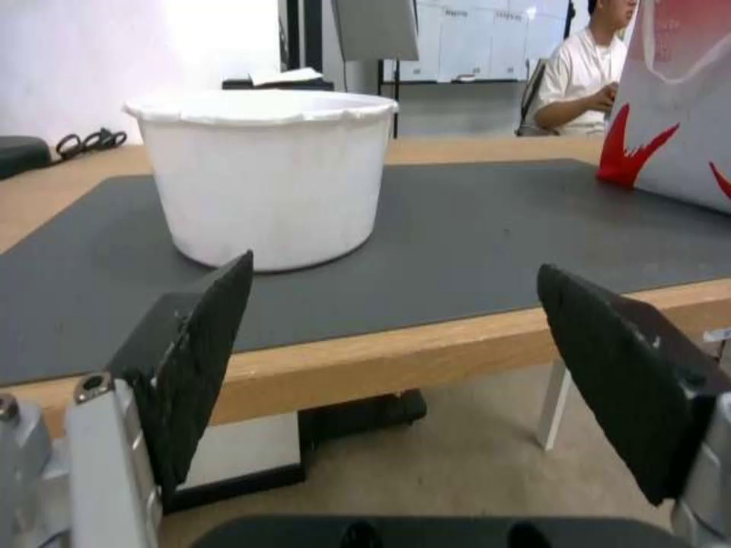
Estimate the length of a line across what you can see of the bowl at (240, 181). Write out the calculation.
Actual size ≈ 18.6 cm
Edges: (155, 181), (381, 181)
Apparent size = 381 - 155 = 226 px
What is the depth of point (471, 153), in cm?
73.0
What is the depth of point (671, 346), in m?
0.08
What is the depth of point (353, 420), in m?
1.24
